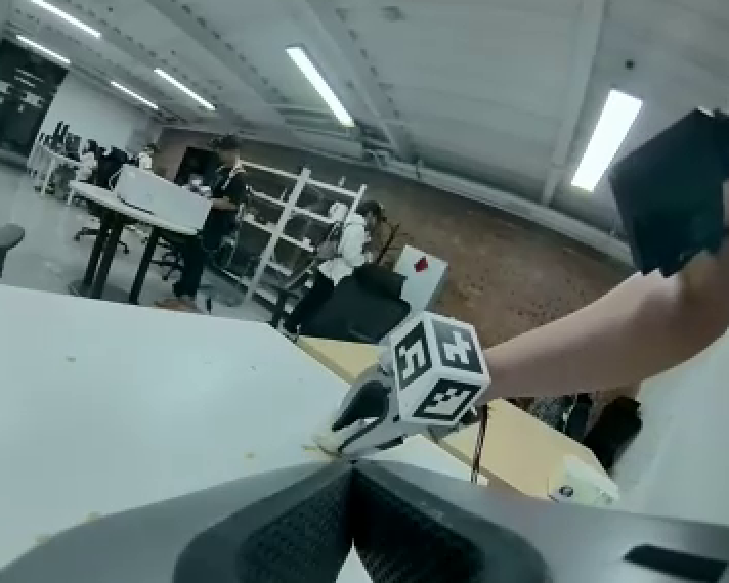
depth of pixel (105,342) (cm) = 31.5
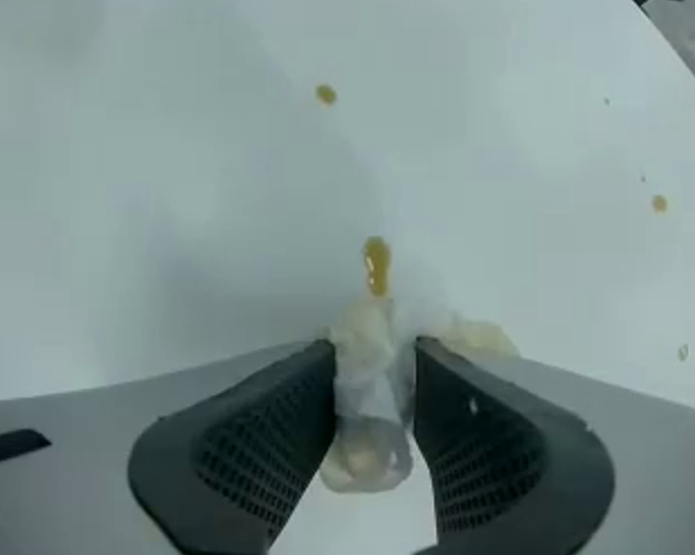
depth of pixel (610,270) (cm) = 15.3
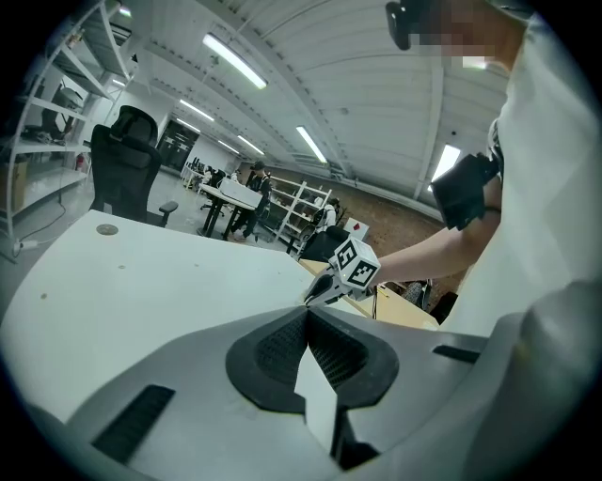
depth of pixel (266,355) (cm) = 6.0
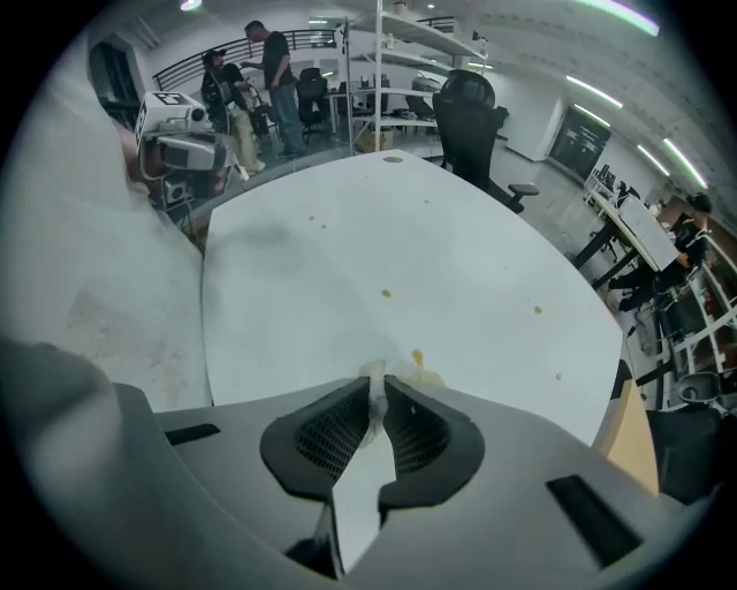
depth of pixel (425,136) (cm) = 262.2
